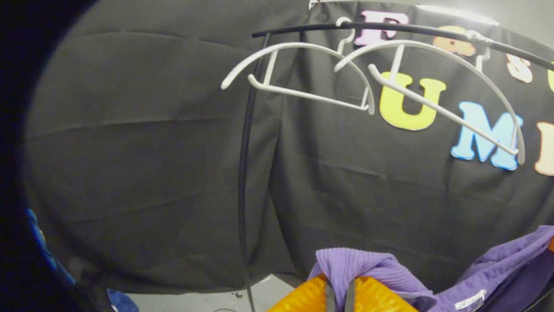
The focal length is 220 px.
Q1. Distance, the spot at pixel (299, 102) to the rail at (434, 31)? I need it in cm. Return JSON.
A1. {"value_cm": 96.5}

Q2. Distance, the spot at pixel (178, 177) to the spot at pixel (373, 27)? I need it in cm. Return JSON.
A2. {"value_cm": 90.0}

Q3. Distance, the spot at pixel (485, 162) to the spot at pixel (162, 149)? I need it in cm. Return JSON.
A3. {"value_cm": 141.7}

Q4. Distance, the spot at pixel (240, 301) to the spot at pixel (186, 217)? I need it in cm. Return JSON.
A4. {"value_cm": 64.9}

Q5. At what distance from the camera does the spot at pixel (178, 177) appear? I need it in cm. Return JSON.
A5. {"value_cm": 85.7}

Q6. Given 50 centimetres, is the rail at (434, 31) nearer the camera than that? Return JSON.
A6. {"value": true}

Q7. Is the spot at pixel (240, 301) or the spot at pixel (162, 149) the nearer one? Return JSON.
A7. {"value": "spot at pixel (162, 149)"}

